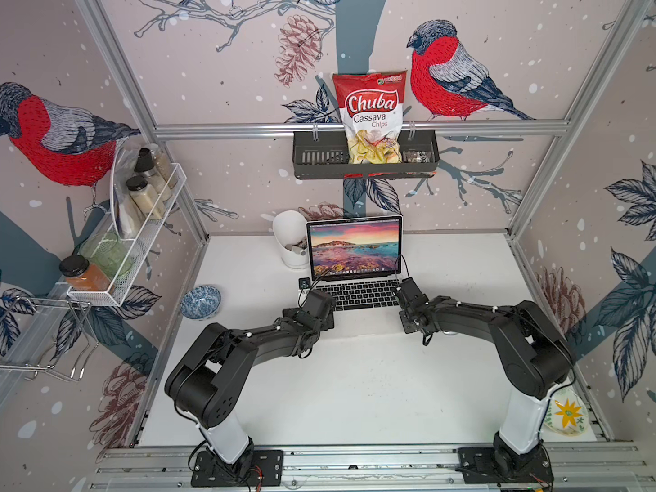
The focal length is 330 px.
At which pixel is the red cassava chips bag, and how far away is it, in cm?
(373, 117), 84.0 cm
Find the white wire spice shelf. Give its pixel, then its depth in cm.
(144, 184), 76.1 cm
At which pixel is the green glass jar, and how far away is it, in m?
(115, 258), 0.678 m
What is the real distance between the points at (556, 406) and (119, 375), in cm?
111.1
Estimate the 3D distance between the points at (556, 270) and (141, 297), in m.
1.267
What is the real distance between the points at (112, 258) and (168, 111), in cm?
48.1
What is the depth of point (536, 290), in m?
1.126
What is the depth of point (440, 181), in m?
1.147
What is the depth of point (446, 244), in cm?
120.1
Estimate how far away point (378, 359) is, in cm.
92.1
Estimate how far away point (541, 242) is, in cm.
112.9
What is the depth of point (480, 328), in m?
0.583
